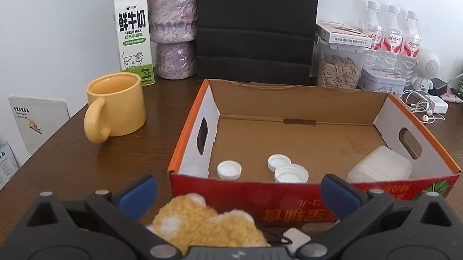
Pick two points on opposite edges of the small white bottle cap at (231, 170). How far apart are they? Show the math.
Physical span ~ 3.0 cm
Edge pixels: (217, 170), (241, 170)
Apparent span = 241 - 217 = 24 px
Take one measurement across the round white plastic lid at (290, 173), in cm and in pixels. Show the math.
Physical span ~ 4.2 cm
Edge pixels: (274, 173), (308, 173)
Apparent span = 308 - 274 = 34 px
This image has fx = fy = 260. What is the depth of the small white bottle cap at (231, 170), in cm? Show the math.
Depth = focal length * physical span / apparent span = 260 * 3.0 / 24 = 32.5 cm
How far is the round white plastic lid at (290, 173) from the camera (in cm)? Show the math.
Depth = focal length * physical span / apparent span = 260 * 4.2 / 34 = 32.1 cm
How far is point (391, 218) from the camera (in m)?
0.08
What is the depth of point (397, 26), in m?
0.54
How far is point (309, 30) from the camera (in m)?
0.50
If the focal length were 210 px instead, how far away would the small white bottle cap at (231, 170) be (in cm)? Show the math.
Depth = focal length * physical span / apparent span = 210 * 3.0 / 24 = 26.2 cm
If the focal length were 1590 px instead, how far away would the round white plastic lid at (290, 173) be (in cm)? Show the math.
Depth = focal length * physical span / apparent span = 1590 * 4.2 / 34 = 196.4 cm
